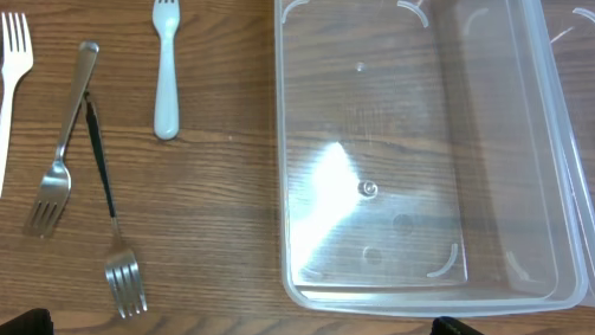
So in this frame, is the pale plastic fork at pixel (166, 12) off to the left or the right of the gripper? left
Which way in the image, up or down, should the robot move the white fork at pixel (17, 43) to put it at the metal fork at pixel (53, 195)? down
Hey, can you tell whether the white fork at pixel (17, 43) is left or right of the gripper in this picture? left
Moving 100 mm along the pointing direction, do the gripper's fingertips overshoot the white fork at pixel (17, 43)? (yes/no) No
For the metal fork at pixel (53, 195), the stationary target, which direction must the pale plastic fork at pixel (166, 12) be moved horizontally in the image? left
